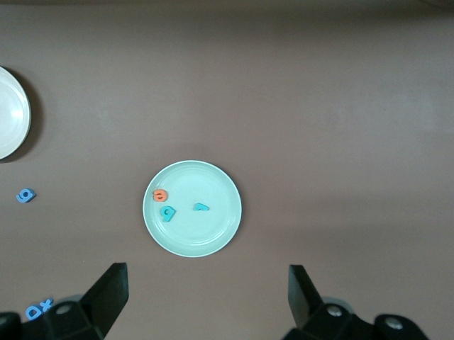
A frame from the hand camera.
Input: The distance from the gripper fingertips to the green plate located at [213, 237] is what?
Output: Something like 0.419m.
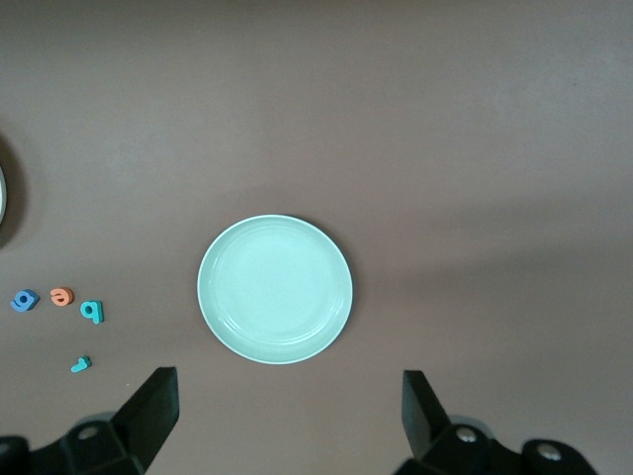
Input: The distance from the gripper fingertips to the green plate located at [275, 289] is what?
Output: Something like 0.348m.
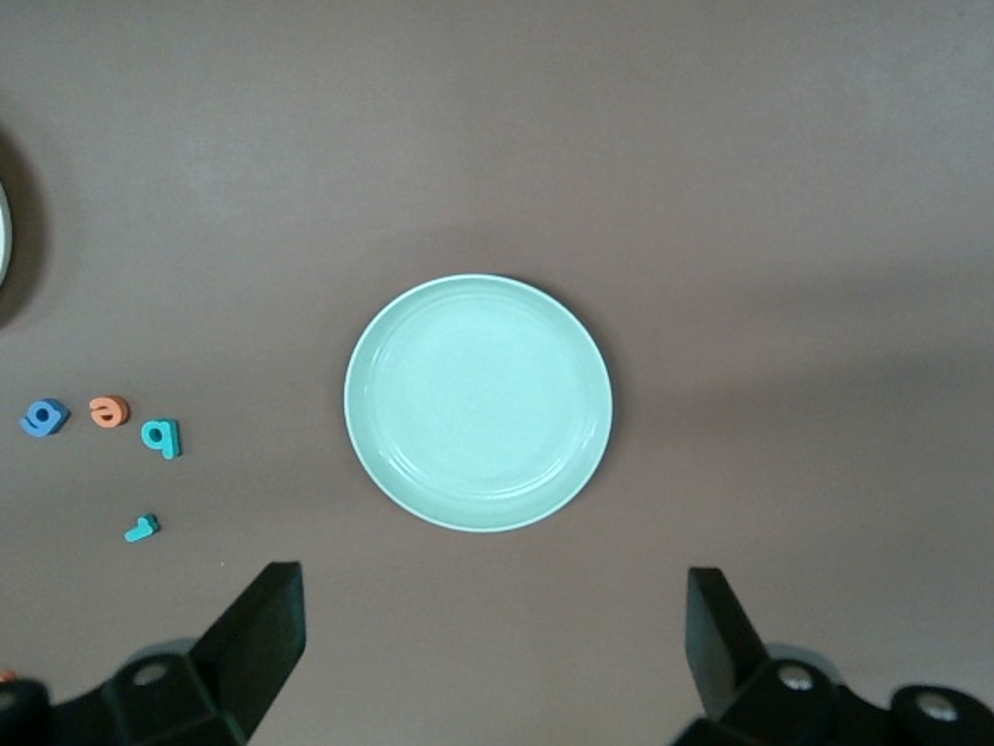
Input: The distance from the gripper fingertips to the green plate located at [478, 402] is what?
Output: Something like 0.342m.
